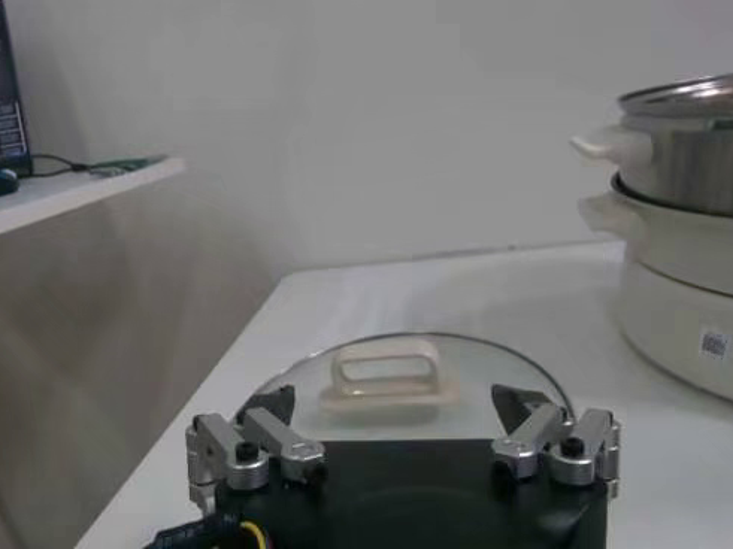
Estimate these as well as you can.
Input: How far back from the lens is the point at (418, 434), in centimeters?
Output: 38.7 cm
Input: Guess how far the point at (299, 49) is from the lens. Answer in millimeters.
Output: 690 mm
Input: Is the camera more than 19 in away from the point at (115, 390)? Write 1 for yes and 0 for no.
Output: 1
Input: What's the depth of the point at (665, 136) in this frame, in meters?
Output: 0.345 m
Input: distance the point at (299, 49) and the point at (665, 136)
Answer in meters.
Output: 0.510 m
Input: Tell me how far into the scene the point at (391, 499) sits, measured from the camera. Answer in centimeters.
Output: 14.5 cm
